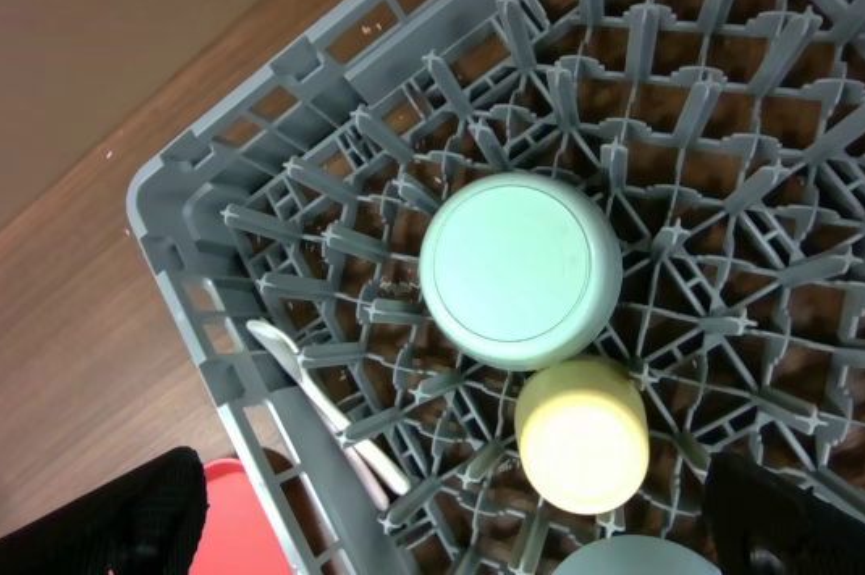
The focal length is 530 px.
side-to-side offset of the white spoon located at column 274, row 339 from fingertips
12.4 centimetres to the left
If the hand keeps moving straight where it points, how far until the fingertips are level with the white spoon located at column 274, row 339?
23.4 centimetres
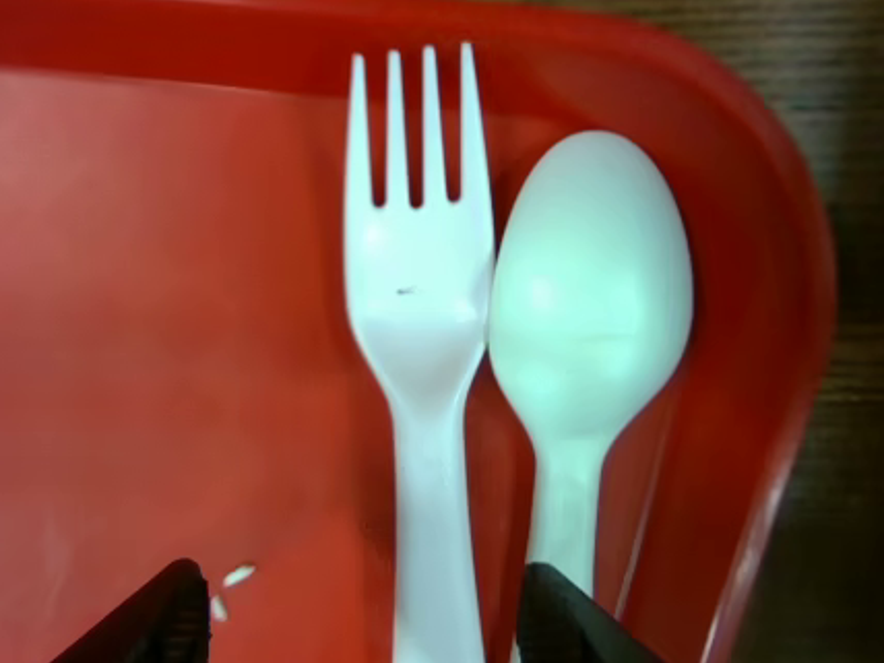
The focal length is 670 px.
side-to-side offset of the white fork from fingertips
0.9 centimetres to the right
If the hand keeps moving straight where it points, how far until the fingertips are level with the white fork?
3.3 centimetres
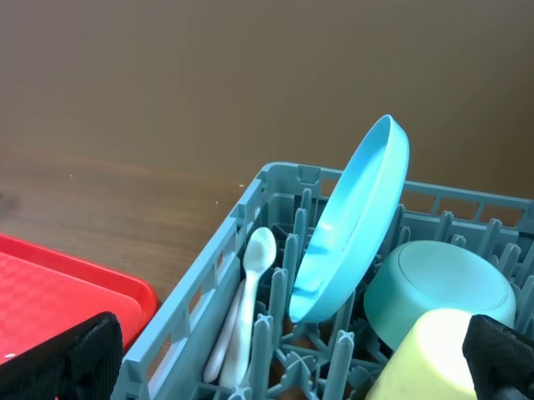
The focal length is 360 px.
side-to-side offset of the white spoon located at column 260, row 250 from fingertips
3.4 centimetres to the left
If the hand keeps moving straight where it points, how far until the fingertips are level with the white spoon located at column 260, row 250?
23.8 centimetres
